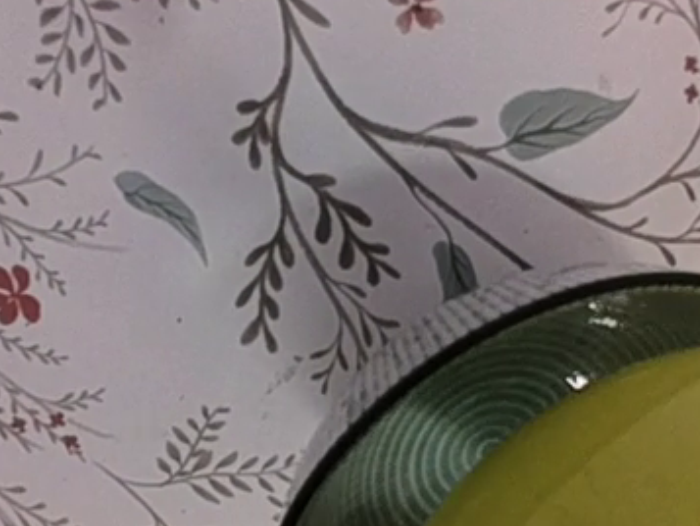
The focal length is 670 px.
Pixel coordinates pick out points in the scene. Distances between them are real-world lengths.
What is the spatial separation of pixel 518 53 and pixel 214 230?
0.07 meters

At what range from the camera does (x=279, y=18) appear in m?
0.12

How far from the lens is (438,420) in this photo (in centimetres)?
8.2

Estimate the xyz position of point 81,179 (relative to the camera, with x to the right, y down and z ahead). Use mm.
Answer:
(-53, -17, 126)

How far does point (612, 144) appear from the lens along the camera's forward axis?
5.46 inches

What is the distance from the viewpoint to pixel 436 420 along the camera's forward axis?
0.08 m

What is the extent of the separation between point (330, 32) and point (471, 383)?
75 mm

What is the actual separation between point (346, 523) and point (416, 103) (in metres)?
0.08

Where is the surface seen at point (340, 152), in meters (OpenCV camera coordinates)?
(-0.002, -0.022, 0.131)

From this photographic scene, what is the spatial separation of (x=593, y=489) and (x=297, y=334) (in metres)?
0.09

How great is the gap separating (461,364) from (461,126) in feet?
0.22

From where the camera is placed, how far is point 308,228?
135mm

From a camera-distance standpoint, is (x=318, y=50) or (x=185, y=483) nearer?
(x=318, y=50)

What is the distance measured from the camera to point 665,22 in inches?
5.18

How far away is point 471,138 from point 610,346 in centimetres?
6.6

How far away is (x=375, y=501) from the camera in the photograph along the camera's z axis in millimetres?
83

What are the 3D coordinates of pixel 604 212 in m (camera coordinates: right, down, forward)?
(0.057, -0.012, 0.144)

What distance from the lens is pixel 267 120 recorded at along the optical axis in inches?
5.02

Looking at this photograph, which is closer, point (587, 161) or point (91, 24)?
point (91, 24)

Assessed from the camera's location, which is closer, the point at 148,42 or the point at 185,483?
the point at 148,42

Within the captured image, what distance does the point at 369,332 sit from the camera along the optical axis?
144 mm
